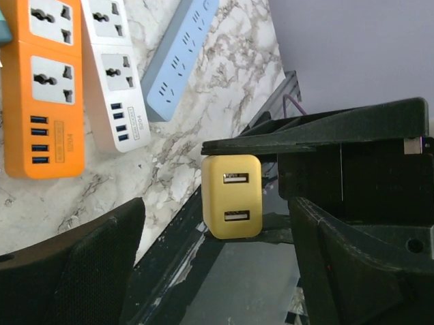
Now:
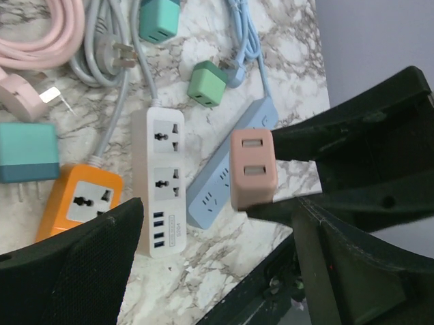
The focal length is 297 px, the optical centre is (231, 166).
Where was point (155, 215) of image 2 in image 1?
[112, 107]
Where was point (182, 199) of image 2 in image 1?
[138, 90]
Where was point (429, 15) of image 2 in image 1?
out of view
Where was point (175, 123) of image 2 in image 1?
[113, 2]
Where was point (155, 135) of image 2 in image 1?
[94, 15]
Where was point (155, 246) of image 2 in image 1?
[119, 139]
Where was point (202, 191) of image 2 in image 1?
[156, 81]
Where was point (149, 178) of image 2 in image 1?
[97, 65]
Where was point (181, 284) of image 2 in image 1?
[154, 180]
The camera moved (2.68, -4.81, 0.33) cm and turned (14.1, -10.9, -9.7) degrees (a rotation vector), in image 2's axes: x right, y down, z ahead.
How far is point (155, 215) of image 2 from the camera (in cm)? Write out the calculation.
Match in image 1: (112, 107)
Lens distortion: small
Corrected for the turn = (112, 107) rotated by (-14.1, 10.9, 9.7) degrees = (180, 169)
Parallax in y = 169 − 215 = -46 px
Pixels from centre = 169 − 166 = 3 px
Depth = (focal length × move down − pixels from centre × move ahead) / parallax = (297 × (-4.81) − 3 × 0.33) / (-46) = (-1428.57 − 0.99) / (-46) = -1429.56 / (-46) = 31.1 cm
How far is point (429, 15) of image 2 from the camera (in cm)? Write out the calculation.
Match in image 1: out of view, so can't triangulate
Depth ≈ 55.9 cm
